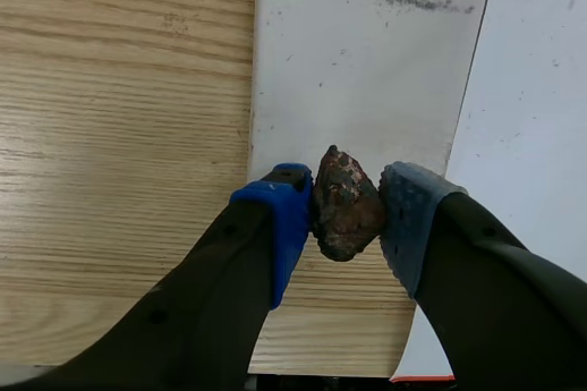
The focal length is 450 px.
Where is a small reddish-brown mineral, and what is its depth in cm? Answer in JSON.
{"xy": [347, 209], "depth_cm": 12.7}
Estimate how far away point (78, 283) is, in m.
0.160
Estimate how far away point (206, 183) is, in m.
0.147
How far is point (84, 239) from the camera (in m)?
0.153
